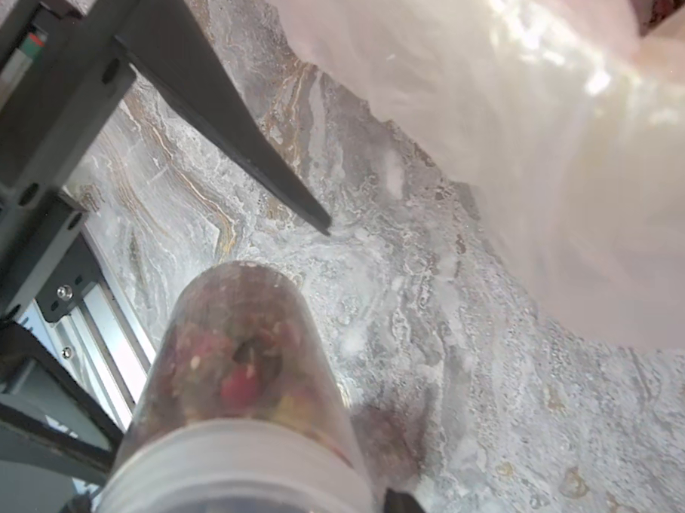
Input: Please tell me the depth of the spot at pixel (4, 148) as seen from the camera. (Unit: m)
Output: 0.114
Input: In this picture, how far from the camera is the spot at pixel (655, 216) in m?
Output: 0.099
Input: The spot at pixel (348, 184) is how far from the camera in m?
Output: 0.374
